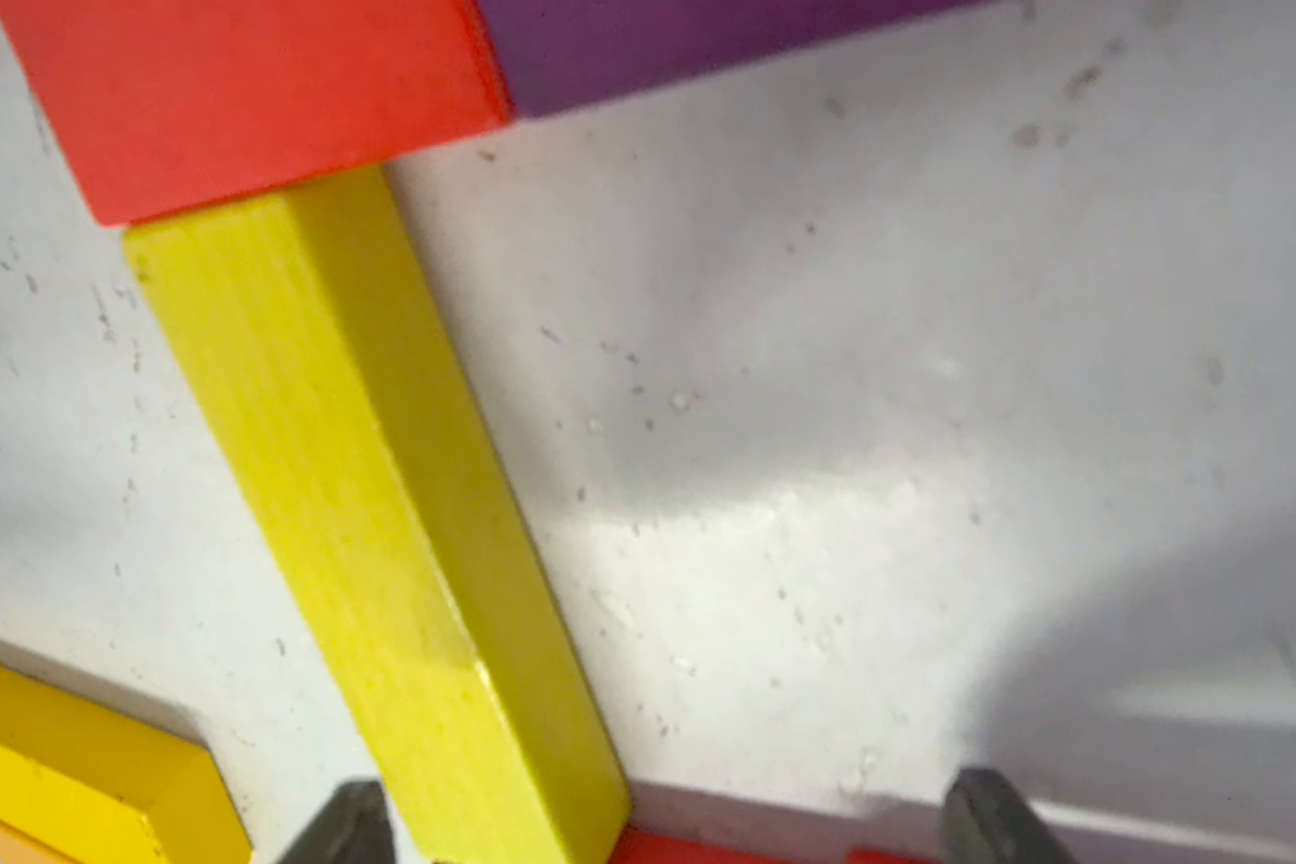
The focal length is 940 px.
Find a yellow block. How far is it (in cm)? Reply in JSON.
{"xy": [291, 296], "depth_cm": 9.5}
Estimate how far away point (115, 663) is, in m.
0.19
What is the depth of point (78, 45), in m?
0.09
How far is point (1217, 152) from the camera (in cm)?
6.8
